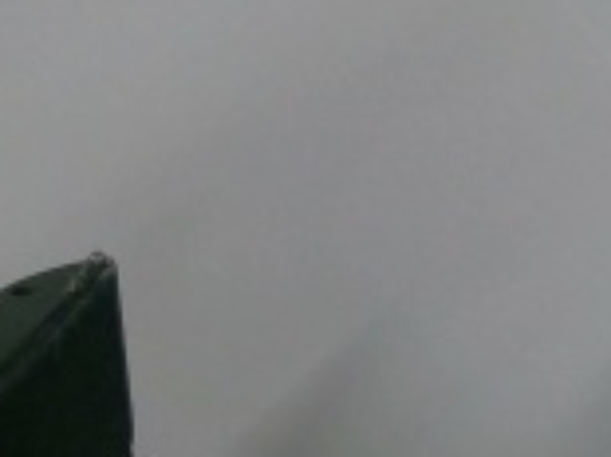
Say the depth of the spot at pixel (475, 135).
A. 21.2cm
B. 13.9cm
B
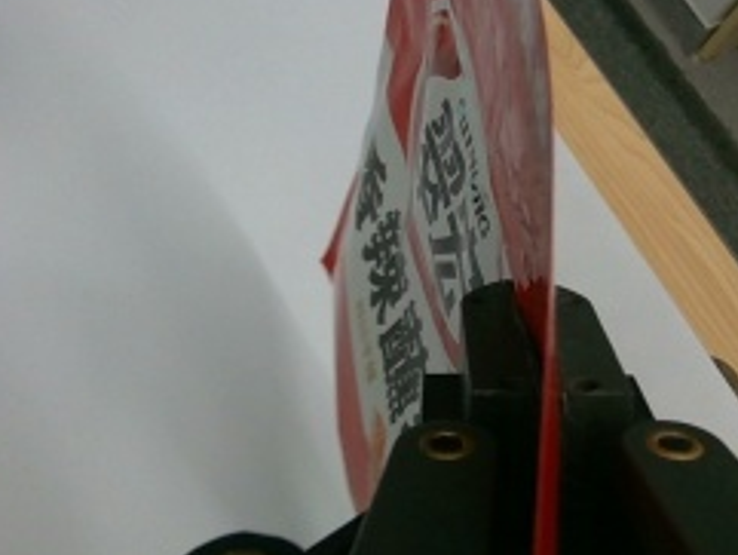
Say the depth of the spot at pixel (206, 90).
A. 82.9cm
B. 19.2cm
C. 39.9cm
C
